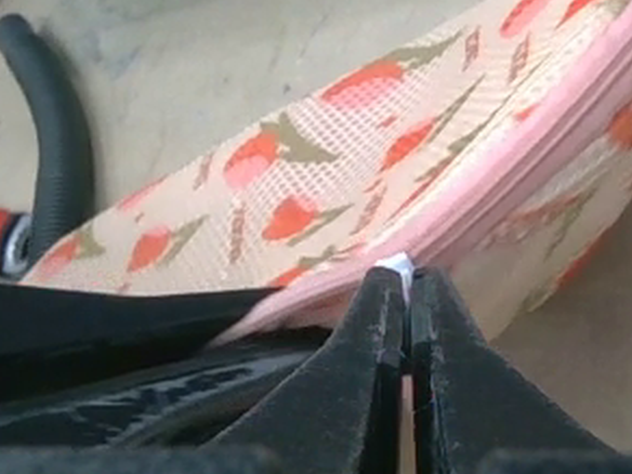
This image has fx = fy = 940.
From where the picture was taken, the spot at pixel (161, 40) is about 48.2 cm away.
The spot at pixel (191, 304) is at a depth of 17.7 cm.
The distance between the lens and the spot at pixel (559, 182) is 16.8 cm.
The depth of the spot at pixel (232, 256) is 27.7 cm.
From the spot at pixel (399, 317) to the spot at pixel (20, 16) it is 48.8 cm.
